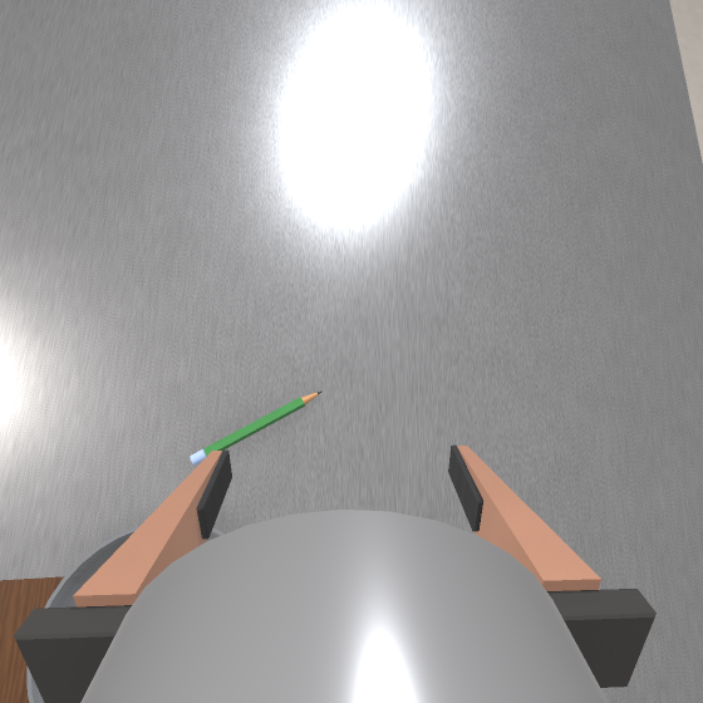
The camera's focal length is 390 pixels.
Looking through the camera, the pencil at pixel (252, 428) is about 39.2 cm away.
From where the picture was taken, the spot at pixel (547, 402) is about 47.1 cm away.
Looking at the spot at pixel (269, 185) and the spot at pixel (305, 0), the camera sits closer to the spot at pixel (269, 185).
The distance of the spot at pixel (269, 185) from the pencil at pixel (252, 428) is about 28.7 cm.
